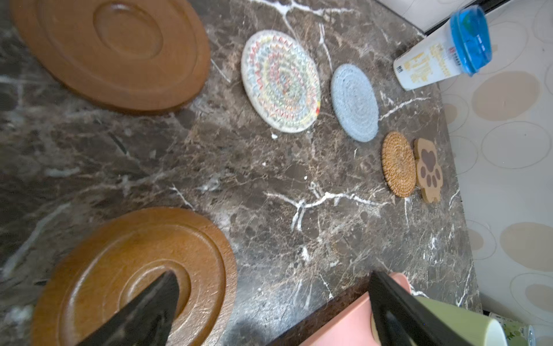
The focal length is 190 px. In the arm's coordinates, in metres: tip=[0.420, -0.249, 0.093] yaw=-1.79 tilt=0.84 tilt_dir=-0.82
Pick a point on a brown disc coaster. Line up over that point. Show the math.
Brown disc coaster: pixel (398, 159)
Going straight down, the gripper lands at: (225, 258)
Error right in the picture ≈ 0.297 m
Error up in the picture ≈ 0.114 m
Picture right, in the arm's axes = (cos(yaw), sin(yaw)) = (cos(-1.79), sin(-1.79)) = (-0.217, -0.976)
Picture up, in the arm's axes = (-sin(yaw), cos(yaw)) = (0.976, -0.217)
Move = error right * picture right + error up * picture up = 0.297 * (-0.217, -0.976) + 0.114 * (0.976, -0.217) = (0.047, -0.315) m
Goal = tip + move = (0.420, -0.249) + (0.047, -0.315) = (0.467, -0.564) m
Length of the move = sqrt(0.047^2 + (-0.315)^2) = 0.318 m
Already lined up (within 0.02 m)? 0.318 >= 0.02, so no
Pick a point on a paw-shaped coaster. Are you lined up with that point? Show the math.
Paw-shaped coaster: pixel (429, 169)
Going straight down, the gripper lands at: (225, 258)
Error right in the picture ≈ 0.412 m
Error up in the picture ≈ 0.108 m
Picture right, in the arm's axes = (cos(yaw), sin(yaw)) = (cos(-1.79), sin(-1.79)) = (-0.217, -0.976)
Picture up, in the arm's axes = (-sin(yaw), cos(yaw)) = (0.976, -0.217)
Move = error right * picture right + error up * picture up = 0.412 * (-0.217, -0.976) + 0.108 * (0.976, -0.217) = (0.016, -0.426) m
Goal = tip + move = (0.420, -0.249) + (0.016, -0.426) = (0.436, -0.675) m
Length of the move = sqrt(0.016^2 + (-0.426)^2) = 0.426 m
Lined up (within 0.02 m)? 0.426 >= 0.02, so no
